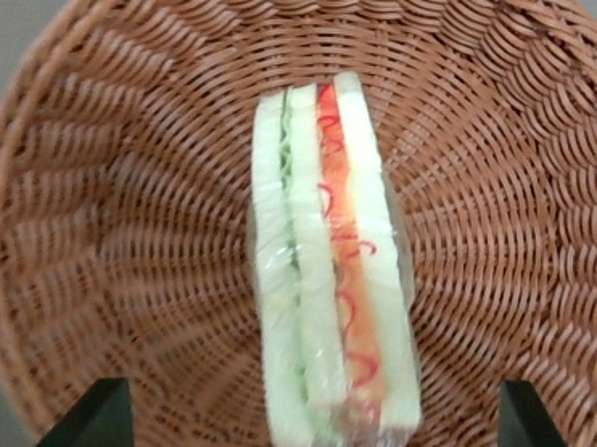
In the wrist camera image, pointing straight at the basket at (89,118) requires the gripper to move up.
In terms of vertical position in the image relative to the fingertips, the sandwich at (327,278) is further up.
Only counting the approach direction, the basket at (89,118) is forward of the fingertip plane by 0.120m.
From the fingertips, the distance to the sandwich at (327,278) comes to 0.050m.
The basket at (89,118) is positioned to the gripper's left.
